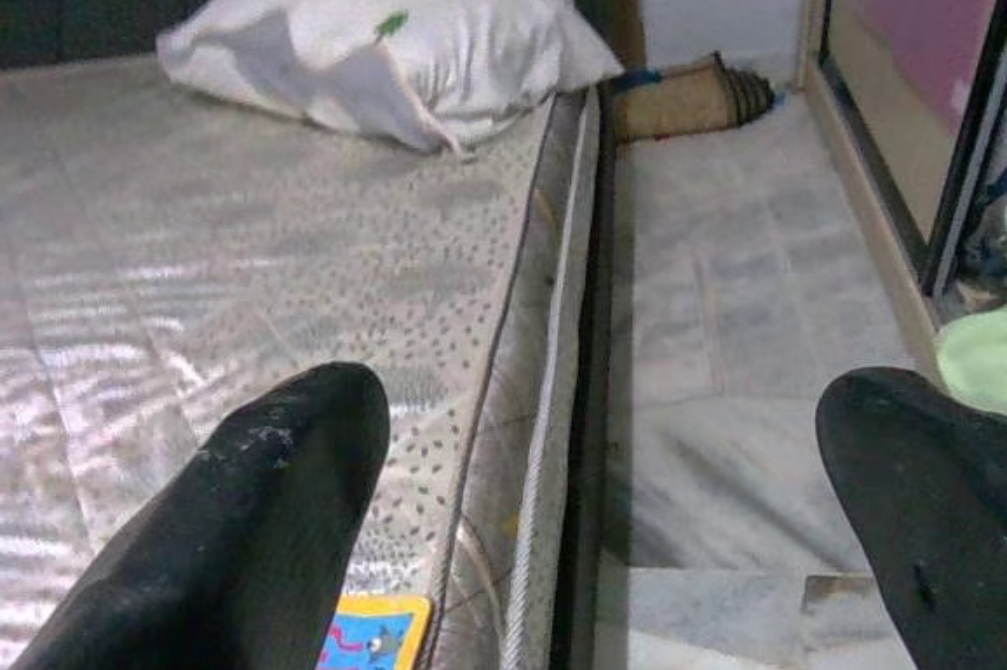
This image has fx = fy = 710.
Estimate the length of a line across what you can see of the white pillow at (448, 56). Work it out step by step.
Physical size ~ 67.2 cm
Edge pixels: (169, 31), (616, 72)
Apparent size = sqrt((616 - 169)**2 + (72 - 31)**2) = 449 px
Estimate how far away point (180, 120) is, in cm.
108.0
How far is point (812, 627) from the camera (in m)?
0.797
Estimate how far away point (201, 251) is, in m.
0.784
